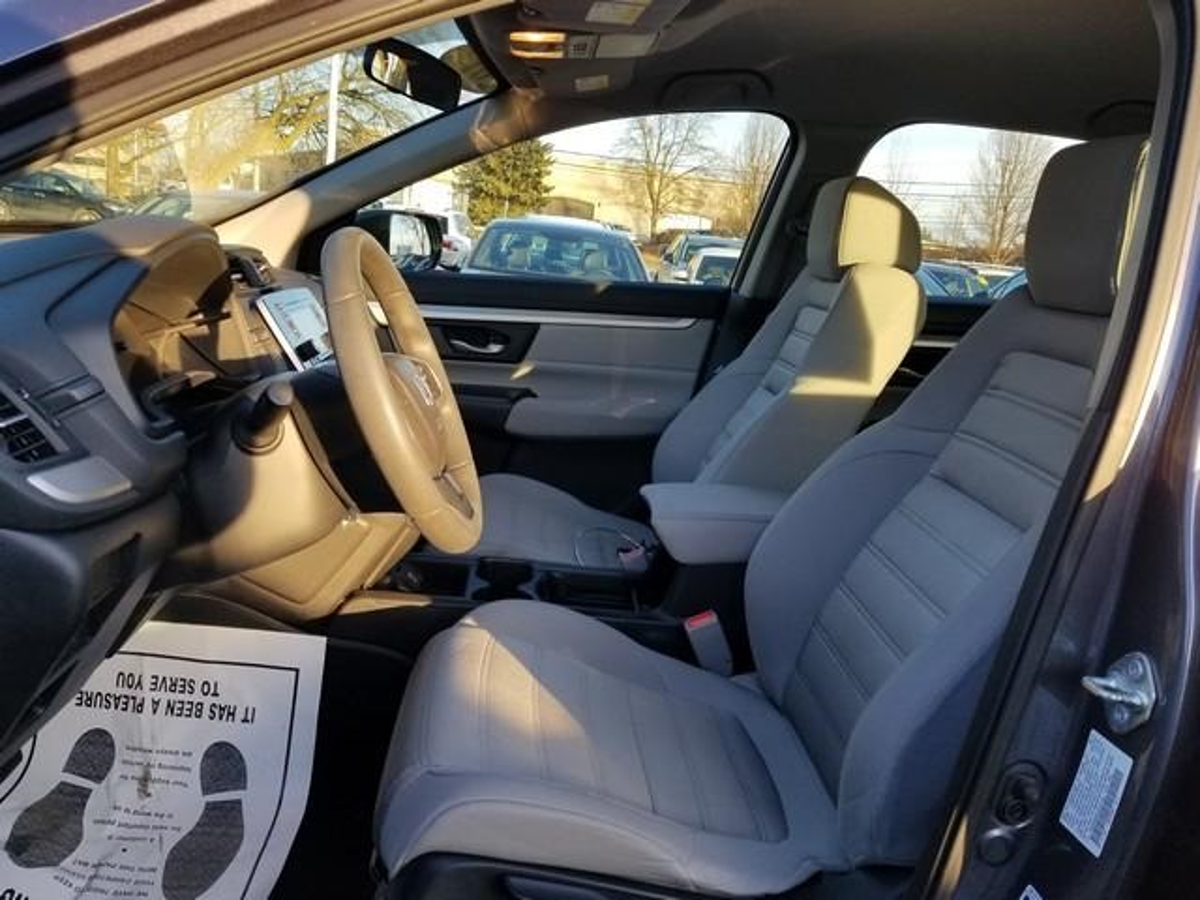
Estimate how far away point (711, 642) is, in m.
1.272
